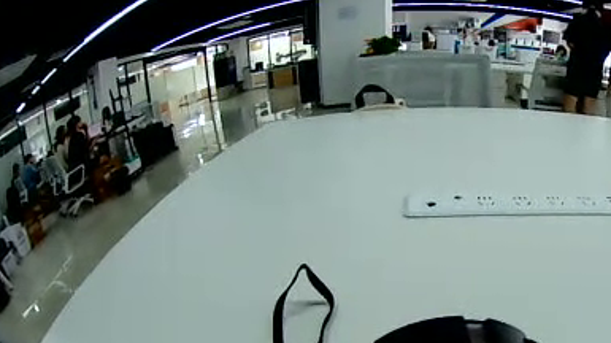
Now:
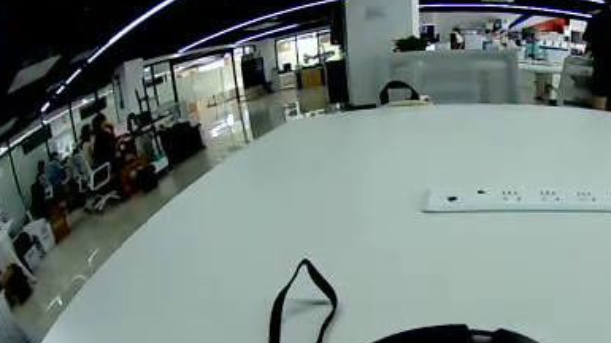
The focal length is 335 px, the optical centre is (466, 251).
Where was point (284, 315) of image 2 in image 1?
[286, 315]
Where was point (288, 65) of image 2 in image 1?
[259, 64]
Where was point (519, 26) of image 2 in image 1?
[492, 25]
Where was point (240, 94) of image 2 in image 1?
[212, 93]
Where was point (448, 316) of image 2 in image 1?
[442, 311]
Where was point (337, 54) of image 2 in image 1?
[309, 53]
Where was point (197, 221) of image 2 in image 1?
[186, 227]
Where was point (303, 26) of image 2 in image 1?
[276, 24]
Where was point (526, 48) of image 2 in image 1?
[498, 47]
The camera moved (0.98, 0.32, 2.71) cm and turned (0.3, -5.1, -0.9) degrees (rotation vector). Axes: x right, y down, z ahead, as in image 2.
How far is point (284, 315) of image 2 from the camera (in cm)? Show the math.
Same point in image 1: (286, 315)
Lens distortion: too large to triangulate
Depth by eye ≈ 20.7 cm
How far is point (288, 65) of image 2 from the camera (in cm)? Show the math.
Same point in image 1: (259, 64)
Lens distortion: too large to triangulate
Depth by eye ≈ 475.3 cm
